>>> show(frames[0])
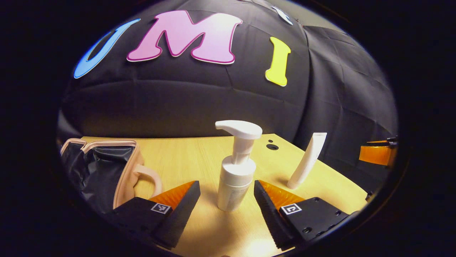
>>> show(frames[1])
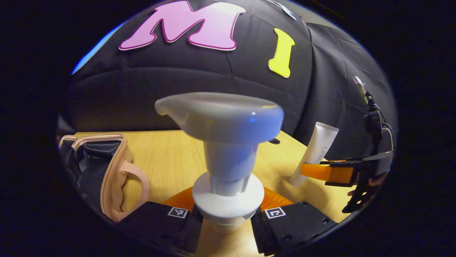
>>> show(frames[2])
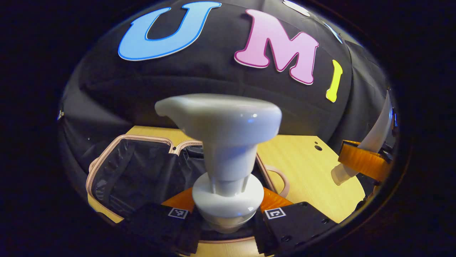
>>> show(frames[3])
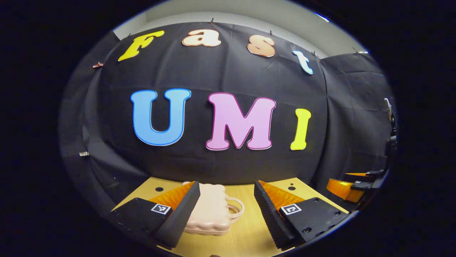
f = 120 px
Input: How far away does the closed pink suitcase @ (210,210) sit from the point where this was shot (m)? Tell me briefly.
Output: 0.31 m.
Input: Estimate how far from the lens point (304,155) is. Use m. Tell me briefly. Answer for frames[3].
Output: Close to 0.71 m.
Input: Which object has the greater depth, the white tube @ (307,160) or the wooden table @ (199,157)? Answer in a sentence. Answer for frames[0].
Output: The wooden table is further away.
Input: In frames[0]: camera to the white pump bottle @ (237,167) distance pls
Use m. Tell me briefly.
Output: Somewhere near 0.11 m.
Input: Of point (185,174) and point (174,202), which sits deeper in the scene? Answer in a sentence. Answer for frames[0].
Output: Point (185,174) sits farther back.
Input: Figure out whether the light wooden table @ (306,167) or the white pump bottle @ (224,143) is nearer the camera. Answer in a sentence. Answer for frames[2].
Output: The white pump bottle is closest.
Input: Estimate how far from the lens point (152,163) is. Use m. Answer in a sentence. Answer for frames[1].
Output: It's about 0.22 m away.
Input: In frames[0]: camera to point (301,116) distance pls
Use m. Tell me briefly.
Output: Around 0.67 m.
